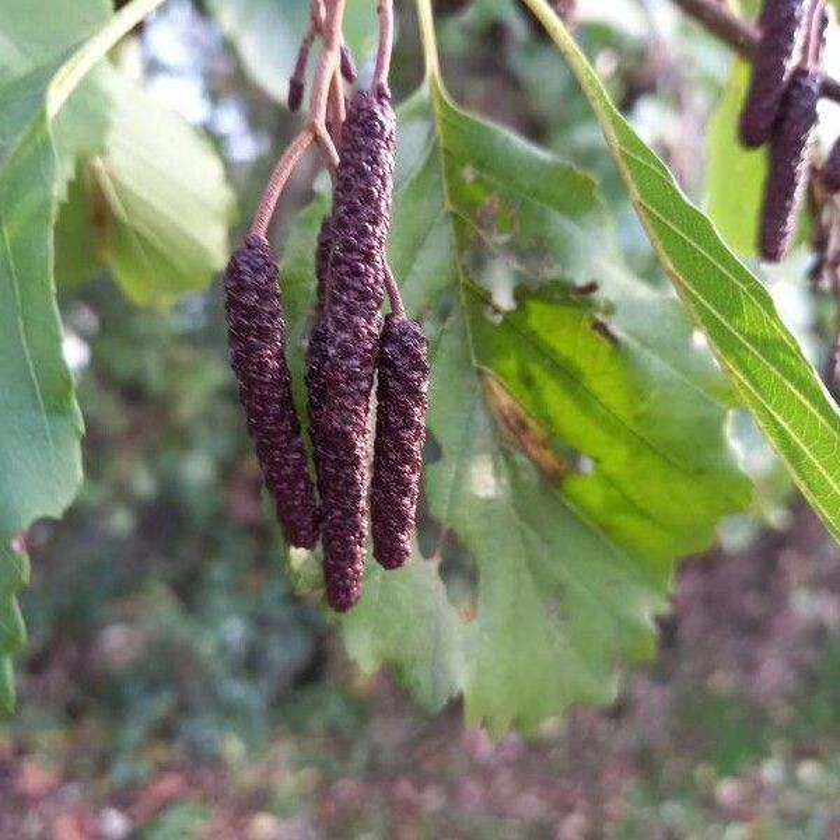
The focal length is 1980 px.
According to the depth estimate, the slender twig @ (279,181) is fourteen centimetres from the camera.
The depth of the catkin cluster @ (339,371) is thirteen centimetres.
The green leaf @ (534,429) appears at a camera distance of eighteen centimetres.
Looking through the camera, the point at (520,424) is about eighteen centimetres away.
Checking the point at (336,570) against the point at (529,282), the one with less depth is the point at (336,570).
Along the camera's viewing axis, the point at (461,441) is eighteen centimetres out.
